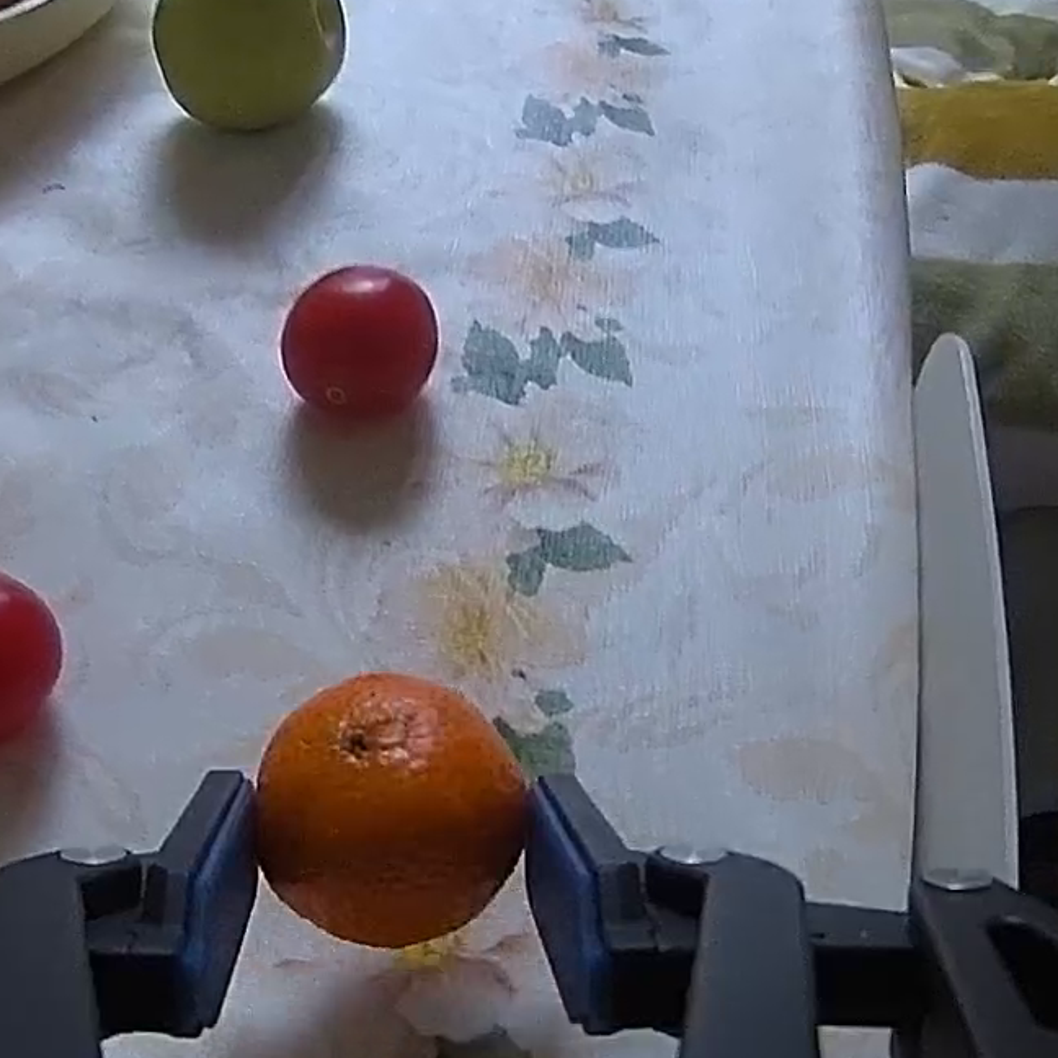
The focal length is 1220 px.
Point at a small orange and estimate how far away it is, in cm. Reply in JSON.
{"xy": [387, 787], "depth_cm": 12.5}
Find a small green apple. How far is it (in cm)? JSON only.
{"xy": [252, 28], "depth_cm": 28.1}
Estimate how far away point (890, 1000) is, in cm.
8.5
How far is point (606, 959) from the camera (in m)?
0.09
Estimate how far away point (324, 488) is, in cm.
22.9
